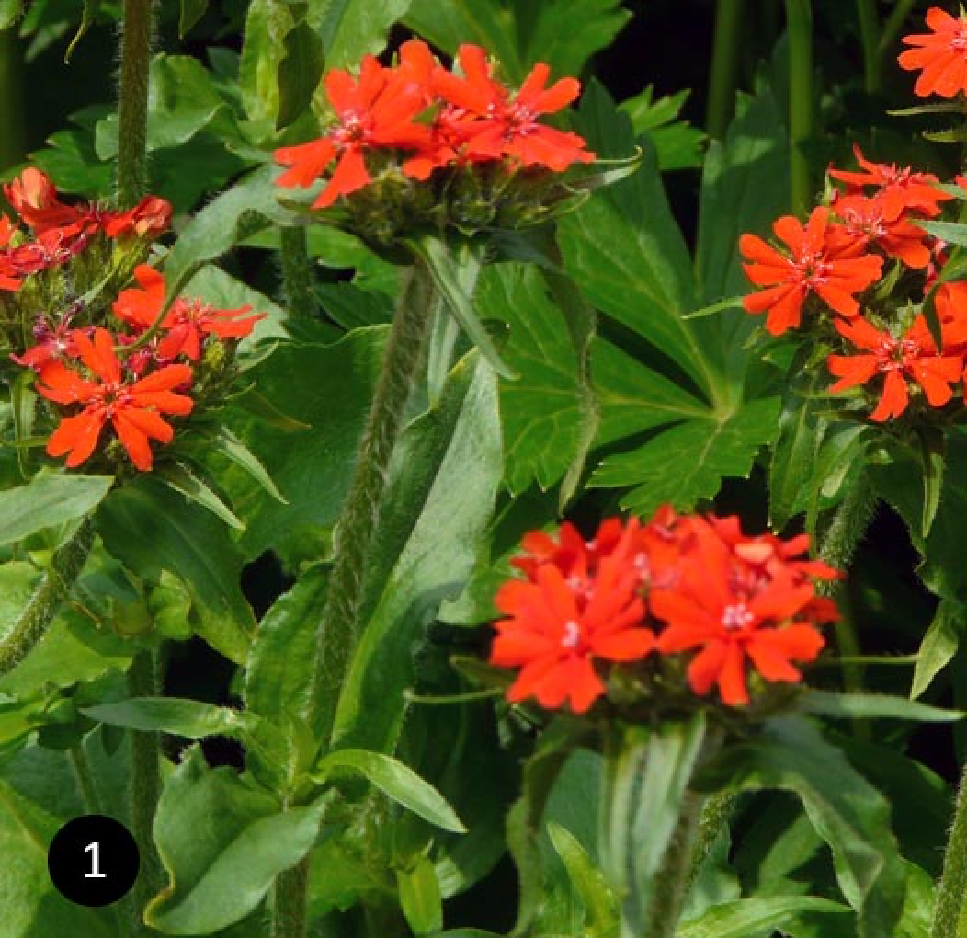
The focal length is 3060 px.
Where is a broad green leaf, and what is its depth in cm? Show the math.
Position in the image: (421, 549)
Opposite edges: (359, 743), (480, 361)
Size in pixels = sqrt((480 - 359)**2 + (743 - 361)**2) = 401 px
True size ~ 8.9 cm
Depth = focal length * true size / size in pixels = 3060 * 8.9 / 401 = 67.9 cm
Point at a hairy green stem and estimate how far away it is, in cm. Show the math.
Position in the image: (368, 495)
Opposite edges: (317, 738), (420, 263)
Size in pixels = sqrt((420 - 317)**2 + (738 - 263)**2) = 486 px
True size ~ 10.3 cm
Depth = focal length * true size / size in pixels = 3060 * 10.3 / 486 = 64.9 cm
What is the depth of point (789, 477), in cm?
70.6
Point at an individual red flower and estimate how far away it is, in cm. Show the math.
Position in the image: (734, 620)
Opposite edges: (677, 582), (807, 661)
Size in pixels = sqrt((807 - 677)**2 + (661 - 582)**2) = 152 px
True size ~ 2.7 cm
Depth = focal length * true size / size in pixels = 3060 * 2.7 / 152 = 54.4 cm
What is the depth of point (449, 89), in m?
0.605
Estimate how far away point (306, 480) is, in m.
0.765
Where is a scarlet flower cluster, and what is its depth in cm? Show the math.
Position in the image: (657, 607)
Opposite edges: (495, 626), (830, 600)
Size in pixels = sqrt((830 - 495)**2 + (626 - 600)**2) = 336 px
True size ~ 5.9 cm
Depth = focal length * true size / size in pixels = 3060 * 5.9 / 336 = 53.7 cm
